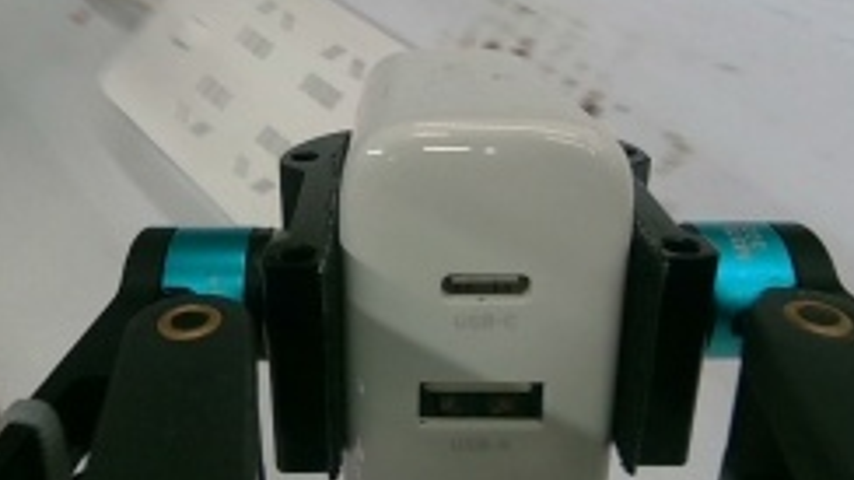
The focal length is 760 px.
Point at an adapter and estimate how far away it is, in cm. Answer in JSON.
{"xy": [488, 187], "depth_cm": 7.9}
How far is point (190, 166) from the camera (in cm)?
28.7
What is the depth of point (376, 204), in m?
0.080
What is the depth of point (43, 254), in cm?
34.2
